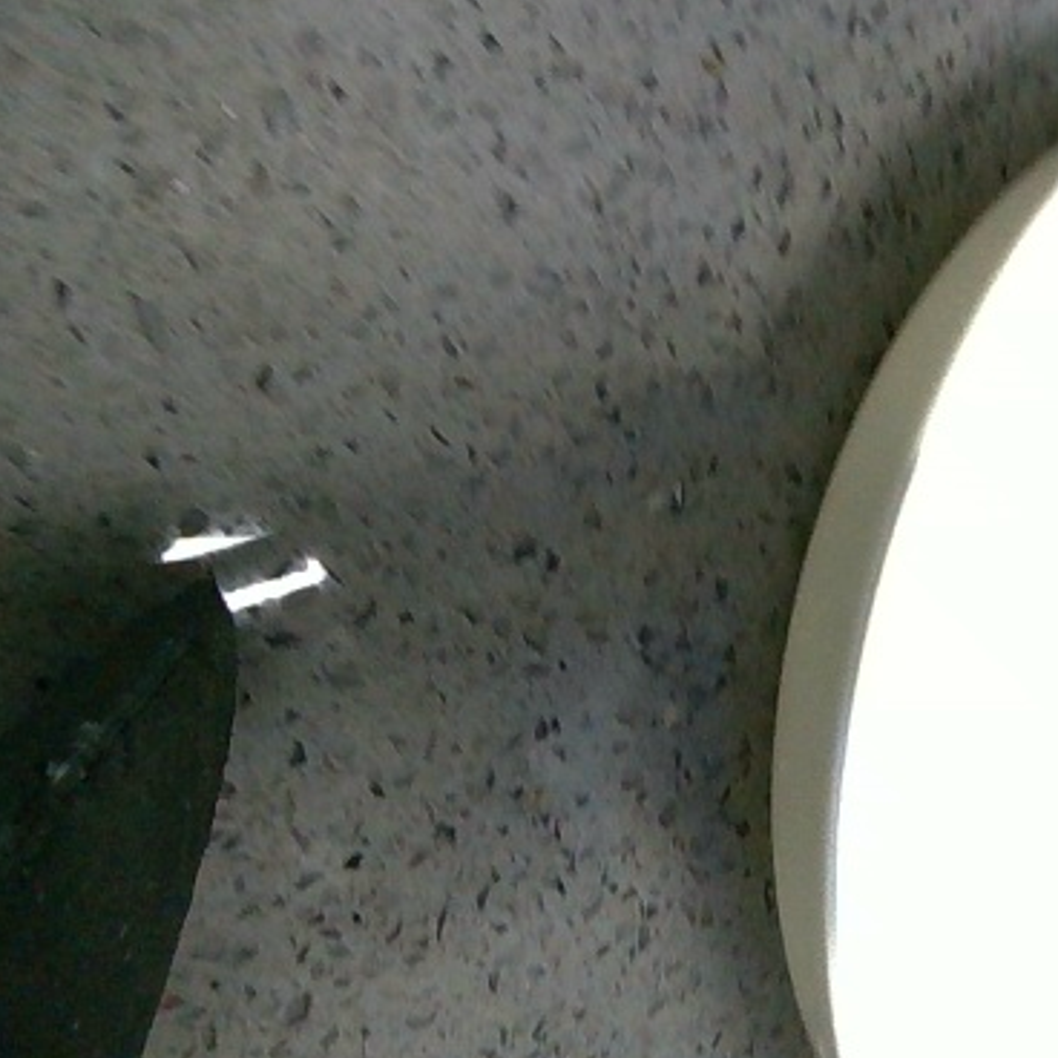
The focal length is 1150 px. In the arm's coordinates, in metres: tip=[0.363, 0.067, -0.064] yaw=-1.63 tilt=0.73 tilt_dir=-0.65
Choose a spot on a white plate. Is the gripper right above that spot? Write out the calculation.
White plate: pixel (1007, 875)
Spot straight below the gripper: (579, 587)
Offset right in the image: about 0.070 m
Offset up in the image: about -0.041 m
Image right, in the arm's axes = (cos(yaw), sin(yaw)) = (cos(-1.63), sin(-1.63)) = (-0.059, -0.998)
Image up, in the arm's axes = (-sin(yaw), cos(yaw)) = (0.998, -0.059)
Move = offset right * image right + offset up * image up = 0.070 * (-0.059, -0.998) + (-0.041) * (0.998, -0.059) = (-0.045, -0.067) m
Target = tip + move = (0.363, 0.067) + (-0.045, -0.067) = (0.318, 0.000) m
Distance to move = sqrt((-0.045)^2 + (-0.067)^2) = 0.081 m
Lined up (within 0.02 m)? 0.081 >= 0.02, so no
